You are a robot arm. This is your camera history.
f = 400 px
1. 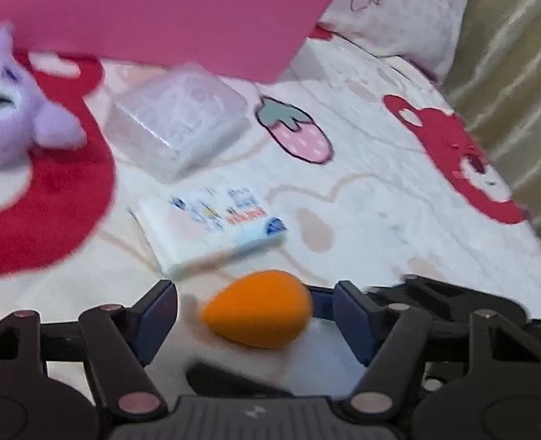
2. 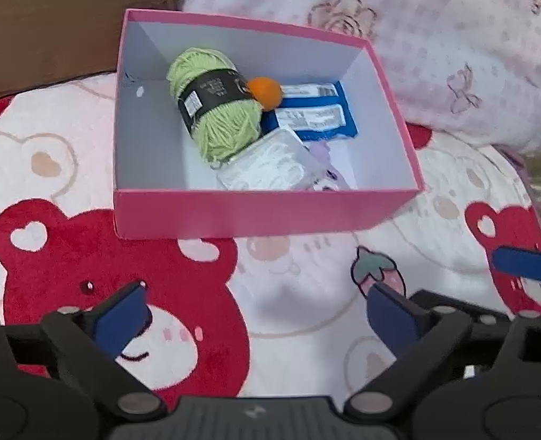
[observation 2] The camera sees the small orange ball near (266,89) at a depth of 38.3 centimeters.
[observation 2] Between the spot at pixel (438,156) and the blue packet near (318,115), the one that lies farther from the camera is the spot at pixel (438,156).
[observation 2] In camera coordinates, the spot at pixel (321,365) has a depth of 33.2 centimeters.
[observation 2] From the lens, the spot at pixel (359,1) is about 38.0 centimeters away.
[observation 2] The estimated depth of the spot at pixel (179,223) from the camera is 30.7 centimeters.
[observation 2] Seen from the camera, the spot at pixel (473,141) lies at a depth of 52.0 centimeters.
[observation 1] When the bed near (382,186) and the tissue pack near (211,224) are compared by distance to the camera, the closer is the tissue pack.
